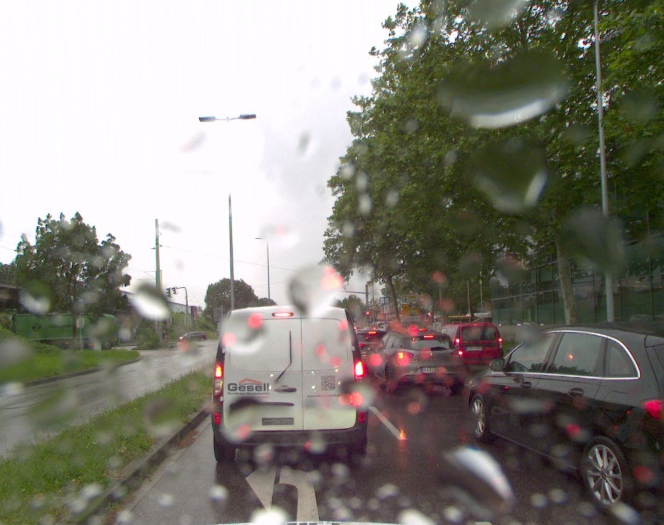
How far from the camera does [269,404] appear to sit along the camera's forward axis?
5.44 metres

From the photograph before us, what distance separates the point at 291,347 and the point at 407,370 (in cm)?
640

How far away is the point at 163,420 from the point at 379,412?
3.49 metres

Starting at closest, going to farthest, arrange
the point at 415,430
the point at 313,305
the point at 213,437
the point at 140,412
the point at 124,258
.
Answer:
the point at 213,437 → the point at 313,305 → the point at 140,412 → the point at 415,430 → the point at 124,258

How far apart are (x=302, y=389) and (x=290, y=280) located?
116 cm

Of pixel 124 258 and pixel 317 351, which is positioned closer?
pixel 317 351

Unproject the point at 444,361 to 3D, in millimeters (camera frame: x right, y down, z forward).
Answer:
(2466, 2134, 11479)

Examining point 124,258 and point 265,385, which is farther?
point 124,258

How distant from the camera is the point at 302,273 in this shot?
5.75m

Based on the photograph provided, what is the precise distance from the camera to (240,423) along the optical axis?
17.6ft

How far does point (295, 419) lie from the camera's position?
17.7ft

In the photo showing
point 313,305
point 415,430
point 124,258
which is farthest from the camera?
point 124,258

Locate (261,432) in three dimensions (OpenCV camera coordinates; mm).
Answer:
(-737, 1769, 5338)

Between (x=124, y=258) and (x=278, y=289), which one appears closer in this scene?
(x=278, y=289)

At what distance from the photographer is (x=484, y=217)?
21.7 m

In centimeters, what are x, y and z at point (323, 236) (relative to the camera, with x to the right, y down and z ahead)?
(-77, -239, 4976)

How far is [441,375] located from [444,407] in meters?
0.67

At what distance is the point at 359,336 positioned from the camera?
566cm

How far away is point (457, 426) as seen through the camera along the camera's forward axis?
11169mm

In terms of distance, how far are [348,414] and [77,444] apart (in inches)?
121

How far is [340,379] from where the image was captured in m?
5.54

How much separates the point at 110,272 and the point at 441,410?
26982 millimetres

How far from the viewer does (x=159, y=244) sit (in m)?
52.4
